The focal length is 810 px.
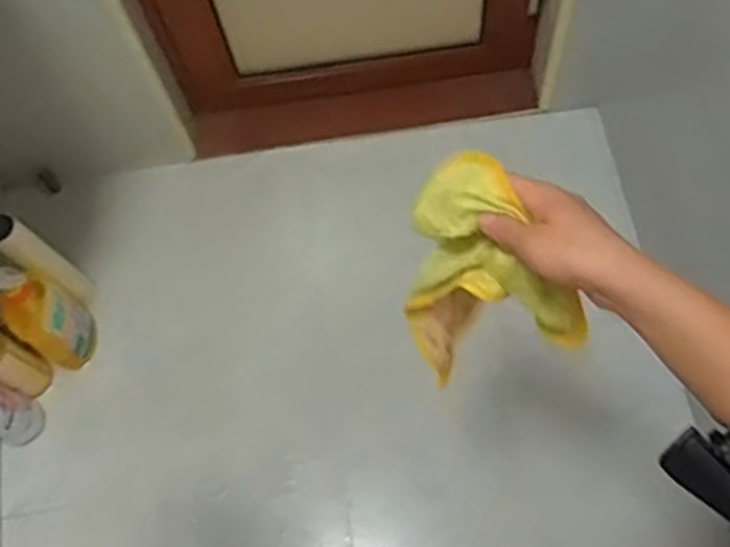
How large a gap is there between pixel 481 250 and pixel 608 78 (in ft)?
3.115

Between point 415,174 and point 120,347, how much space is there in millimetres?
616

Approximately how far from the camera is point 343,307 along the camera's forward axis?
1425 millimetres

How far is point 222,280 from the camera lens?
1.445 m

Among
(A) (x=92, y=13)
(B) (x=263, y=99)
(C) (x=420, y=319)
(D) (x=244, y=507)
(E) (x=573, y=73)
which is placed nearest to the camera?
(C) (x=420, y=319)

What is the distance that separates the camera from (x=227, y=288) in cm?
143.7

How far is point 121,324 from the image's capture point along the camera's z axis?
1.459 meters

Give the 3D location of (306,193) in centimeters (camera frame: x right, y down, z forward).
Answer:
(-10.4, -14.4, 147.7)

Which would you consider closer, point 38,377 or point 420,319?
point 420,319

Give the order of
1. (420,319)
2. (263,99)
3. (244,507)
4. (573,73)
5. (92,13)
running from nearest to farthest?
(420,319), (92,13), (244,507), (573,73), (263,99)

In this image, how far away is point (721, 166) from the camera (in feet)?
4.007

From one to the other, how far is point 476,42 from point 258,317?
2.170ft

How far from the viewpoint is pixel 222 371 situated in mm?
1400

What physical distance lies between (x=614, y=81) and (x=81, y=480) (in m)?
1.107

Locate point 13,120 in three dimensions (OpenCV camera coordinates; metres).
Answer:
(-0.615, -0.269, 1.478)

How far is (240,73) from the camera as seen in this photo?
155.0 centimetres

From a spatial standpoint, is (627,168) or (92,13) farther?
(627,168)

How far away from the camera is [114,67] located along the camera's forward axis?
132.9 centimetres

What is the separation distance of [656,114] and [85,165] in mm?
1064

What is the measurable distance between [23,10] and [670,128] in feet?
3.304

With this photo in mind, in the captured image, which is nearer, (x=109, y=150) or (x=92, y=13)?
(x=92, y=13)

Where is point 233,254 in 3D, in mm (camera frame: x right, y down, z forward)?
(-230, -34, 1455)

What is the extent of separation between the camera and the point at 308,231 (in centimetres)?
145.4
